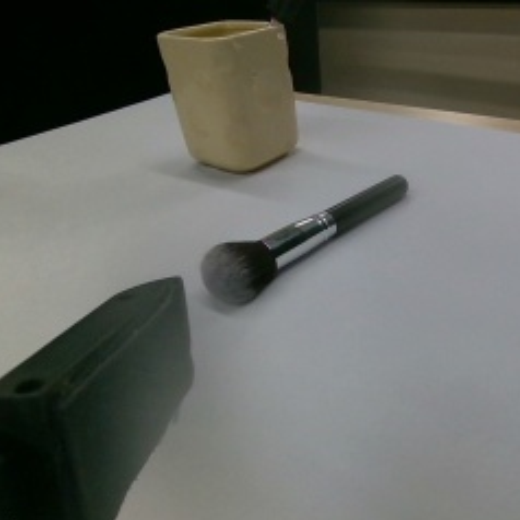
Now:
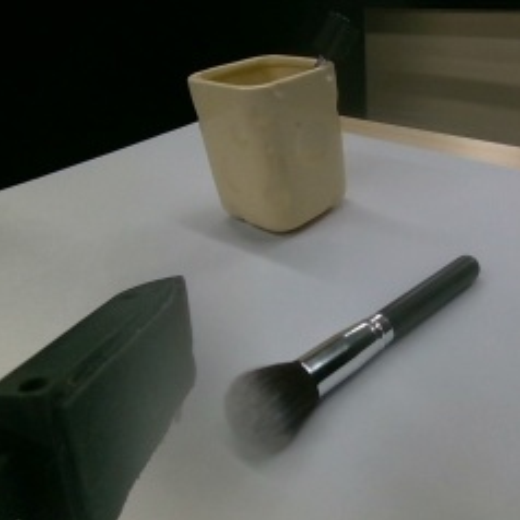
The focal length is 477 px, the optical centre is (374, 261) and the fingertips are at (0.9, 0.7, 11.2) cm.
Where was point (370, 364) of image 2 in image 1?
[318, 250]
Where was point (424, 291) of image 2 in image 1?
[362, 199]
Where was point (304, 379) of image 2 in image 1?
[265, 251]
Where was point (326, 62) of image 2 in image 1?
[277, 23]
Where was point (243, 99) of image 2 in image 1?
[206, 50]
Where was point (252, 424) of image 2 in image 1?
[223, 278]
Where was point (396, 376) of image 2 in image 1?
[340, 262]
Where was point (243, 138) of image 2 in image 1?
[207, 85]
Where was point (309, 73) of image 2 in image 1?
[262, 30]
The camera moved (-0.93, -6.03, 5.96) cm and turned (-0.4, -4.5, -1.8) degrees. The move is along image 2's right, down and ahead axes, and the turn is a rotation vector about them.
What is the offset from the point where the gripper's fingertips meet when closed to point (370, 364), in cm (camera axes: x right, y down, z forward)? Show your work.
Same point in image 1: (318, 250)
Lens distortion: small
Corrected for the turn = (318, 250) rotated by (0.4, 4.5, 1.8) degrees = (356, 246)
Shift in y = 246 - 364 = -118 px
Pixels from centre = 246 - 261 = -15 px
Depth = (focal length * move down - pixels from centre * move ahead) / shift = (477 * (-6.03) - (-15) * 5.96) / (-118) = (-2876.31 - (-89.4)) / (-118) = -2786.91 / (-118) = 23.6 cm
Right of the camera = (x - centre x) * depth / focal length = (370 - 374) * 23.6 / 477 = -0.2 cm
Down from the camera = (y - centre y) * depth / focal length = (364 - 261) * 23.6 / 477 = 5.1 cm
Offset = (right, down, depth) - fingertips = (-0.2, 5.1, 23.6) - (0.9, 0.7, 11.2) = (-1.1, 4.4, 12.4) cm
Between the fingers? no
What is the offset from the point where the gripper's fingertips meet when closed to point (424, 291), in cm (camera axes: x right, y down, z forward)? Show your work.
Same point in image 1: (362, 199)
Lens distortion: small
Corrected for the turn = (362, 199) rotated by (0.4, 4.5, 1.8) degrees = (402, 196)
Shift in y = 196 - 291 = -95 px
Pixels from centre = 196 - 261 = -65 px
Depth = (focal length * move down - pixels from centre * move ahead) / shift = (477 * (-6.03) - (-65) * 5.96) / (-95) = (-2876.31 - (-387.4)) / (-95) = -2488.91 / (-95) = 26.2 cm
Right of the camera = (x - centre x) * depth / focal length = (424 - 374) * 26.2 / 477 = 2.7 cm
Down from the camera = (y - centre y) * depth / focal length = (291 - 261) * 26.2 / 477 = 1.6 cm
Offset = (right, down, depth) - fingertips = (2.7, 1.6, 26.2) - (0.9, 0.7, 11.2) = (1.8, 0.9, 15.0) cm
Between the fingers? no
